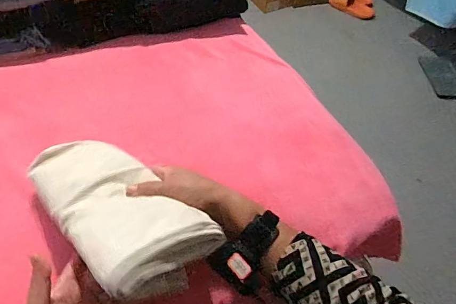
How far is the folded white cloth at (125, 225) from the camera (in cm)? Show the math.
Edge pixels: (39, 154), (187, 284)
True size ≈ 25.4 cm
Size in pixels = √((187 - 39)² + (284 - 154)²) = 197 px
Focal length ≈ 380 px
Distance = focal length · true size / size in pixels = 380 · 25.4 / 197 = 49.0 cm
